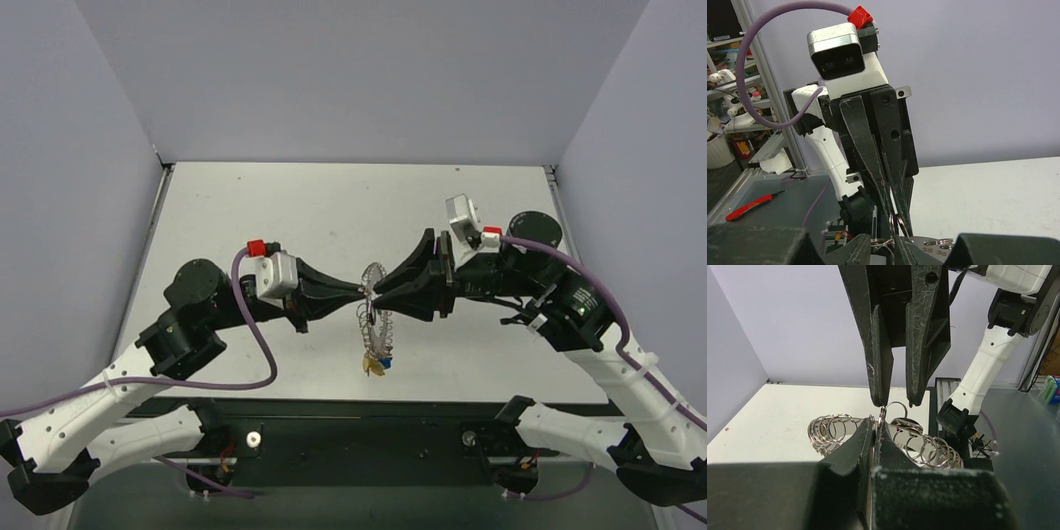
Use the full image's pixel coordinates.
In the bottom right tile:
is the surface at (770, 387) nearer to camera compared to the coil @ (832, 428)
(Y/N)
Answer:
N
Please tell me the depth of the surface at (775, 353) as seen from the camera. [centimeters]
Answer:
It's about 88.1 cm away.
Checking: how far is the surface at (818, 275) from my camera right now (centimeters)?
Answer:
Looks like 65.5 cm.
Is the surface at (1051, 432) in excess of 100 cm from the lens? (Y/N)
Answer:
N
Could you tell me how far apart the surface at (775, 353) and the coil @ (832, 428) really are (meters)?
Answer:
0.839 m
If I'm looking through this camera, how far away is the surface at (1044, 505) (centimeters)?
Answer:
Its depth is about 47.3 cm.
